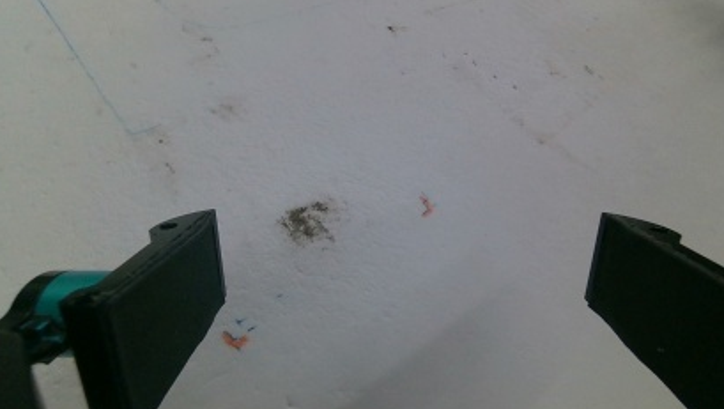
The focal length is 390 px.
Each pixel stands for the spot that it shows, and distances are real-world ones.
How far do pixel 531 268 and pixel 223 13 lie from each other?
0.727 feet

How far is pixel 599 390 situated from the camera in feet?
0.487

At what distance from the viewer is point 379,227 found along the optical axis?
6.68 inches

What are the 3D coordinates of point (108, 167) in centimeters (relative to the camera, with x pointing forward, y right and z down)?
(16.1, -10.6, -1.6)

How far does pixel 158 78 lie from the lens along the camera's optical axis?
0.192 meters

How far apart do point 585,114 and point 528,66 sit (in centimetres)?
5.0

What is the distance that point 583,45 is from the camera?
0.955 ft

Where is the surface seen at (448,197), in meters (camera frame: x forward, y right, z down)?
(0.186, 0.042, -0.003)

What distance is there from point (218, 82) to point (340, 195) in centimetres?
9.0

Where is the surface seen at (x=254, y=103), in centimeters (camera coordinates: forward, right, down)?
(19.5, -5.4, -5.1)

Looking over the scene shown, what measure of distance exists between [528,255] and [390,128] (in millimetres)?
93

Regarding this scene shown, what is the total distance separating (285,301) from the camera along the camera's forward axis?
145mm

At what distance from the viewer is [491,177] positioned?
19.8 cm

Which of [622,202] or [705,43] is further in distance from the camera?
[705,43]

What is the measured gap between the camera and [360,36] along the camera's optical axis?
0.793 feet

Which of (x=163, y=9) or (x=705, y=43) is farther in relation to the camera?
(x=705, y=43)

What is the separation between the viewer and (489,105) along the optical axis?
229mm

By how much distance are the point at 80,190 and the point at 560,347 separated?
203 millimetres

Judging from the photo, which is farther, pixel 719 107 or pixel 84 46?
pixel 719 107

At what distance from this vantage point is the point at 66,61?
188 mm

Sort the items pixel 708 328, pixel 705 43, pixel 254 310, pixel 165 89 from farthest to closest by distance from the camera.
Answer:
pixel 705 43
pixel 165 89
pixel 254 310
pixel 708 328

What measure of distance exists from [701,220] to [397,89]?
186mm

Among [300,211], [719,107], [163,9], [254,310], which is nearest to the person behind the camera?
[254,310]
